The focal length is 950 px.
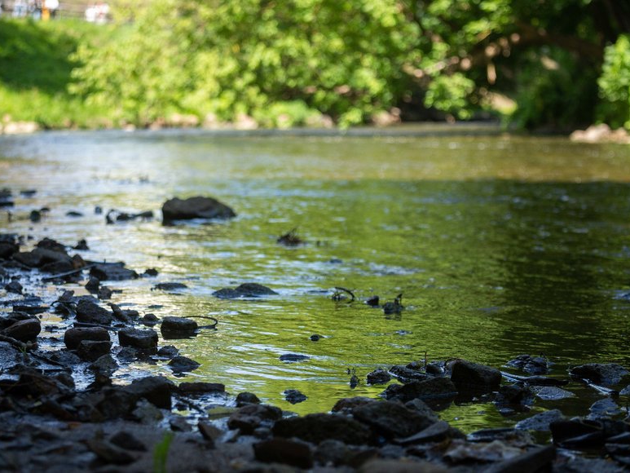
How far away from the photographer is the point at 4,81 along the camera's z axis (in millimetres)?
37207

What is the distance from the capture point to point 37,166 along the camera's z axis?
759 inches

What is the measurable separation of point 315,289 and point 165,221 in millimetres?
4587

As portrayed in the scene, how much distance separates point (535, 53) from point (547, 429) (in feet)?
116

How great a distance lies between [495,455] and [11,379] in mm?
2241

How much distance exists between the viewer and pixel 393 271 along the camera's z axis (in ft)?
27.7

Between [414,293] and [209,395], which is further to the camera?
[414,293]

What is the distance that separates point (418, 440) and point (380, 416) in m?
0.19

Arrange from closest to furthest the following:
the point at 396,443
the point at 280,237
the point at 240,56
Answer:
the point at 396,443 → the point at 280,237 → the point at 240,56

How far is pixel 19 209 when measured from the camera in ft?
40.6

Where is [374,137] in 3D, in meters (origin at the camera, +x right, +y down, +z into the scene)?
(1.83, -3.05, 29.41)

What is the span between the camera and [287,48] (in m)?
30.3

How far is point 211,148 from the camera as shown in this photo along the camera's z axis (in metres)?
24.7

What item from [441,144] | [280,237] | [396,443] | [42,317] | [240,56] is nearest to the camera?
[396,443]

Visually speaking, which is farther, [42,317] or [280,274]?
[280,274]

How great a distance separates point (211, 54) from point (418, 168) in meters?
13.7

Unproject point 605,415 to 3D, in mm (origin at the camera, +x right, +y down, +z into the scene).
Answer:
(1373, 847, 4552)

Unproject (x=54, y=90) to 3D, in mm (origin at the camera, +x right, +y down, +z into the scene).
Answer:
(-10481, -5849, 37980)

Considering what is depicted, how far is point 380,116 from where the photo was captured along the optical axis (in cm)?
3894

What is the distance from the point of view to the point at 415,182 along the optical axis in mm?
16529

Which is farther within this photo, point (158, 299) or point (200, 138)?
point (200, 138)

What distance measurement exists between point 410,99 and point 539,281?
3553 cm

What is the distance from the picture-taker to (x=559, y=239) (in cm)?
1063
